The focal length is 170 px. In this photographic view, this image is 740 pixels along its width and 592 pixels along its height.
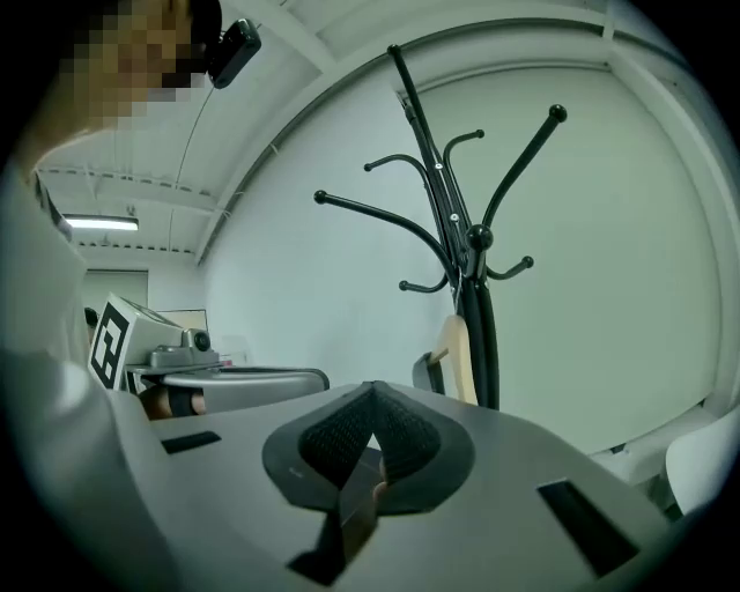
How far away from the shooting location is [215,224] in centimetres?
171.6

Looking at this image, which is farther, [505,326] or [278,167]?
[278,167]

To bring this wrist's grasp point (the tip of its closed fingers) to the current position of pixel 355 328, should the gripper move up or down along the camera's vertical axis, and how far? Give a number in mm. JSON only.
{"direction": "down", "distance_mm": 76}

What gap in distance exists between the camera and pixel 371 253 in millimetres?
621

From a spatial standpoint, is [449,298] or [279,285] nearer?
[449,298]

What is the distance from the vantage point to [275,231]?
1005 mm

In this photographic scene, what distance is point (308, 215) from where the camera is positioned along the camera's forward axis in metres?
0.83

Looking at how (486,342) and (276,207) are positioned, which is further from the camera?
(276,207)

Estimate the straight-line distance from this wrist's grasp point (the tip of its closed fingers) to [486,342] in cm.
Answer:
18.7

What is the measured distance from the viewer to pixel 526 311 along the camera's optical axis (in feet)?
1.55

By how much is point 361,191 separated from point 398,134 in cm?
28.7

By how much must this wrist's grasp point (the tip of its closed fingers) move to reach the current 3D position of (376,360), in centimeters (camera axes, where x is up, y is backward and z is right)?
(-18.3, -50.8, 2.4)

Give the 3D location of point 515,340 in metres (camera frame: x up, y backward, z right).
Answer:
(-0.153, -0.488, 0.490)

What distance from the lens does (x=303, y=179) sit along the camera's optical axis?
0.87m

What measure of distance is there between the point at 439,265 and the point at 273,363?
1150mm

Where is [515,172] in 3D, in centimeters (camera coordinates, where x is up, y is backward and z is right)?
(14.5, -14.4, 16.8)

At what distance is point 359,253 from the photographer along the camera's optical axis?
652mm

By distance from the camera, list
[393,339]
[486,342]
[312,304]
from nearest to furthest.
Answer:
[486,342], [393,339], [312,304]

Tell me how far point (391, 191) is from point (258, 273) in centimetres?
107.3

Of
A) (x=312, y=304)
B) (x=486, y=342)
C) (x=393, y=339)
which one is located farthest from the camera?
(x=312, y=304)

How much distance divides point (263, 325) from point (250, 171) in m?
1.44

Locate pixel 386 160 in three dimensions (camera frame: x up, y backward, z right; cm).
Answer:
(30.4, -33.3, 3.4)

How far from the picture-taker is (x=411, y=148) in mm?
526

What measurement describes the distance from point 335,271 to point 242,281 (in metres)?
1.16

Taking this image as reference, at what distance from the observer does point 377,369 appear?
61.1cm

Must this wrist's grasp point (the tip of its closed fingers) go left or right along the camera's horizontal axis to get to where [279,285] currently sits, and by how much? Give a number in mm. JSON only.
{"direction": "left", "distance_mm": 541}

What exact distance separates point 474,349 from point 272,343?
1.16m
